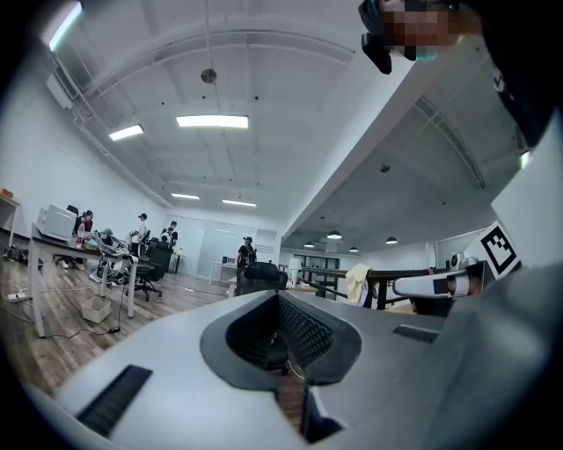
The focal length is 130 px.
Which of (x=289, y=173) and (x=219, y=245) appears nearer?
(x=289, y=173)

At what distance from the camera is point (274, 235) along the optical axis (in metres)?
5.603

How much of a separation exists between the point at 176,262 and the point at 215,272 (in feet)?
5.297

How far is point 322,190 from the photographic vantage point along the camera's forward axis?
1934mm

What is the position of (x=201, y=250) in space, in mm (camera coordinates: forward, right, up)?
(4775, -3042, -967)

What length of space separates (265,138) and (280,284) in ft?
9.956

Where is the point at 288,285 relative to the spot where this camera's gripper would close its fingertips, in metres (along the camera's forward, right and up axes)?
(1.256, 0.088, -0.594)

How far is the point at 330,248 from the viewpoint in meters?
6.590

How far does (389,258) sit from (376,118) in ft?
22.587

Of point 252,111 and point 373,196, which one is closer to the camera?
point 252,111

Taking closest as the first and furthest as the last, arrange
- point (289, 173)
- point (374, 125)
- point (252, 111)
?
point (374, 125) → point (252, 111) → point (289, 173)

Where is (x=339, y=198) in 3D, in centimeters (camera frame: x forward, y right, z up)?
(399.7, 191.4, 87.9)

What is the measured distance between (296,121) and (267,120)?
1.871 ft

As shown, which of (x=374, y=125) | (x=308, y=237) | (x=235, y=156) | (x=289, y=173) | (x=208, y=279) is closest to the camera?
(x=374, y=125)

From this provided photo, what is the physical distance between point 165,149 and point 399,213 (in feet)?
26.715

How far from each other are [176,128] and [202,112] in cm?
102.2

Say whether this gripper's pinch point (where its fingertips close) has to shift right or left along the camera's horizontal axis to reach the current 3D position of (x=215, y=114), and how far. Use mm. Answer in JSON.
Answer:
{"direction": "left", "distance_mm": 902}

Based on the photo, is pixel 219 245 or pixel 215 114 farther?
pixel 219 245

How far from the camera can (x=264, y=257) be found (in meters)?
5.297

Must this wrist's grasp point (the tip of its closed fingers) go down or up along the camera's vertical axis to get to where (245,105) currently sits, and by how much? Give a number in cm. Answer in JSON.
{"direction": "up", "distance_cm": 231.3}

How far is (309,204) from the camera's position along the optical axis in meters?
2.436

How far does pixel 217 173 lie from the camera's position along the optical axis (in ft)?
13.795

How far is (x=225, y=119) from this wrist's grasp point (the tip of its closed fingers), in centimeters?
220.4

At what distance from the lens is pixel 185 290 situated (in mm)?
2587

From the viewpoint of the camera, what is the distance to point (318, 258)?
6.788 metres

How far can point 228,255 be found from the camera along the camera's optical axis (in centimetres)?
493.9

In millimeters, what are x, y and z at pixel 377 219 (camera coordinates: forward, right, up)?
(4635, 3961, 254)
